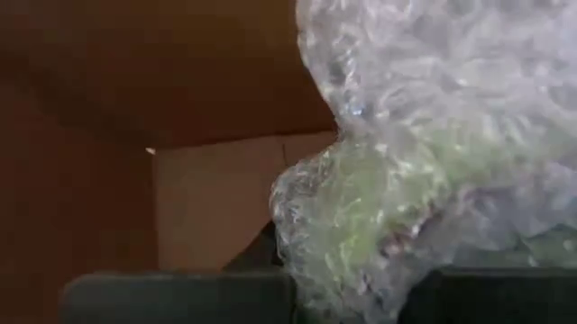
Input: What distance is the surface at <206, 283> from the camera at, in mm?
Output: 34 mm
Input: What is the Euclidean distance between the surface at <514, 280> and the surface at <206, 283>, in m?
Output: 0.037 m
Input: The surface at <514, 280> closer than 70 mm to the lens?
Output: Yes
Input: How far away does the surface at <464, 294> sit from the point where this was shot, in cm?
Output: 3.5 cm
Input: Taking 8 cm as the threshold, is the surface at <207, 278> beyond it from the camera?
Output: No
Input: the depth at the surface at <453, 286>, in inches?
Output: 1.4 in
